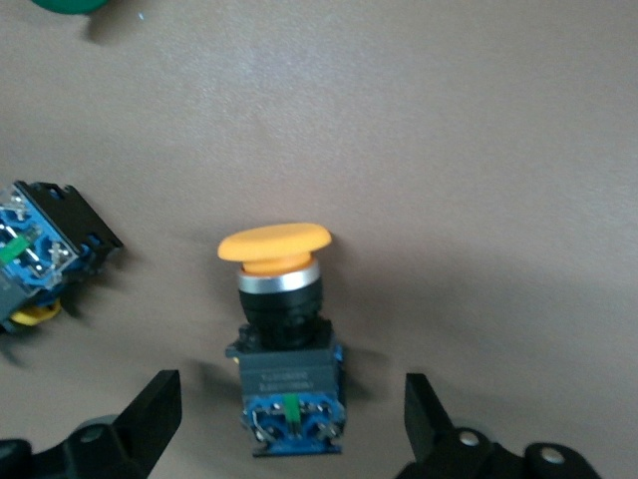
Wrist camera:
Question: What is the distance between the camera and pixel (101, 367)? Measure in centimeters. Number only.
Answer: 16.3

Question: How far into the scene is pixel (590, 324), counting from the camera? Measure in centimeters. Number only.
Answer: 14.9

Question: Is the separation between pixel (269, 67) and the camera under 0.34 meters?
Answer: Yes.

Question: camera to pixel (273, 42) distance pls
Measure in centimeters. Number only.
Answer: 14.2

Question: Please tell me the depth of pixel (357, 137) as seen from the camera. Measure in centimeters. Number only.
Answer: 14.5

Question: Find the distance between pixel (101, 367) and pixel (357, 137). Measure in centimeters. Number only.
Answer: 14.3

